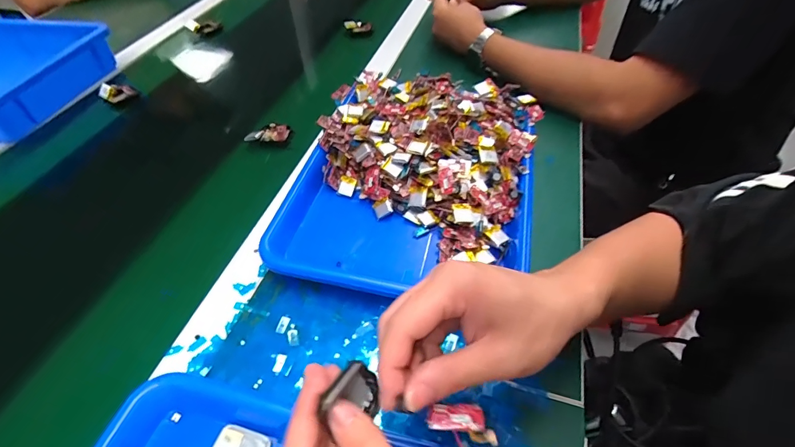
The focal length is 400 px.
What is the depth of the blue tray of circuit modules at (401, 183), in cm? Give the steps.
Edge pixels: (259, 241), (530, 241)
Actual size ≈ 30.4 cm
Apparent size = 530 − 259 = 271 px
Distance = focal length × actual size / apparent size = 400 × 30.4 / 271 = 44.9 cm
